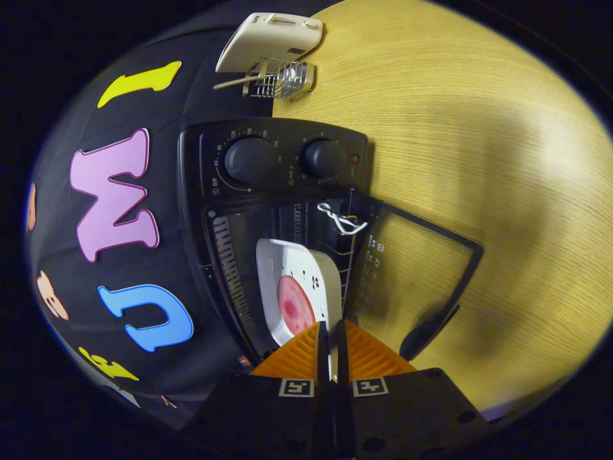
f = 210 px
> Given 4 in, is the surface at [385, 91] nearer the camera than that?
nope
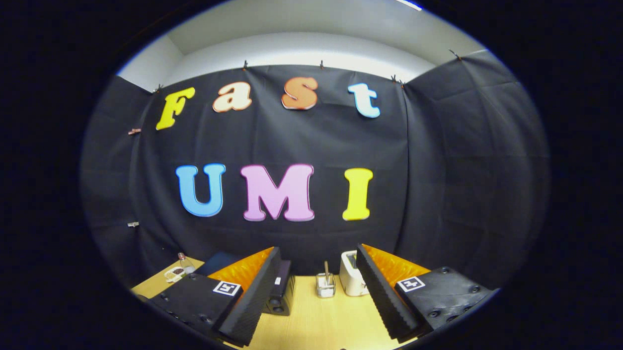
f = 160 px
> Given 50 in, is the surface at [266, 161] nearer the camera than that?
yep
